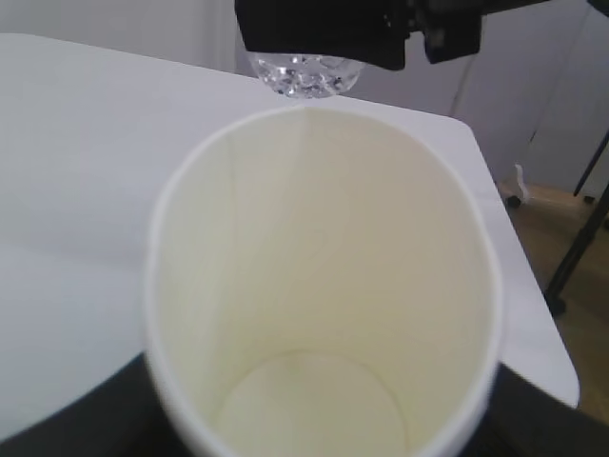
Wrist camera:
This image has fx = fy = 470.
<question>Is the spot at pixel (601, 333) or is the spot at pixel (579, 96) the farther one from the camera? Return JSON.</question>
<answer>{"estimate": "spot at pixel (579, 96)"}</answer>
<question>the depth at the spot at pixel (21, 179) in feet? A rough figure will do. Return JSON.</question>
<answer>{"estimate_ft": 1}</answer>
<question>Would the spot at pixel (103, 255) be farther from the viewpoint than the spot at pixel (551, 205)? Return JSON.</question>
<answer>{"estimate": false}</answer>
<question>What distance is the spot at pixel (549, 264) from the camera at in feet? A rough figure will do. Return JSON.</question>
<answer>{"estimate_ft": 5}</answer>
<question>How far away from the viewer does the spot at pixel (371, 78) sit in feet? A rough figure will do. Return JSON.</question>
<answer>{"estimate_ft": 6}</answer>
